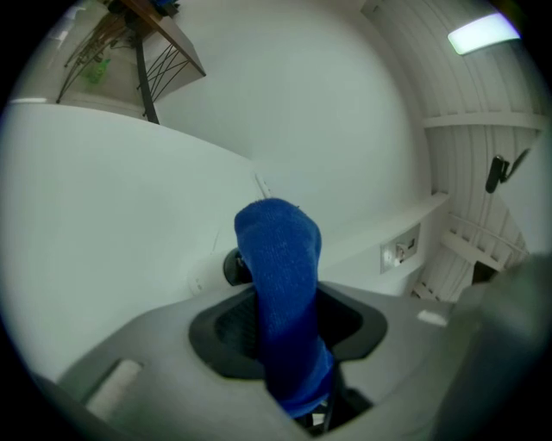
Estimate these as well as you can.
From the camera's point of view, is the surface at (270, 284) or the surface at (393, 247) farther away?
The surface at (393, 247)
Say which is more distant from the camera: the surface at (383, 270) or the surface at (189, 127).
The surface at (383, 270)
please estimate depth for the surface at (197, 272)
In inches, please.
6.4 inches
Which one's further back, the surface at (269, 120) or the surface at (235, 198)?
The surface at (269, 120)
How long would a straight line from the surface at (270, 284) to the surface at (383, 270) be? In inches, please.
67.0 inches
